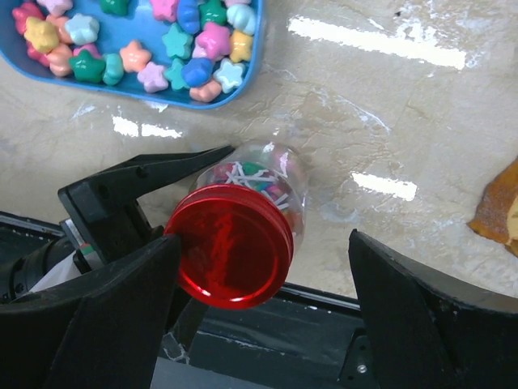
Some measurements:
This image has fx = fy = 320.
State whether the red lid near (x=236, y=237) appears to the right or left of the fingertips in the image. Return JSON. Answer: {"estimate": "left"}
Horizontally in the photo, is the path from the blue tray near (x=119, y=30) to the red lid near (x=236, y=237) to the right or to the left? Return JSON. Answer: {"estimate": "right"}
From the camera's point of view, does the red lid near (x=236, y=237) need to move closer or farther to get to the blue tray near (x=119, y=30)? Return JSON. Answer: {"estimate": "farther"}
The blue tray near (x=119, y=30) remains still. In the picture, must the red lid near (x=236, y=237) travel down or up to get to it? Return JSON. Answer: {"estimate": "up"}
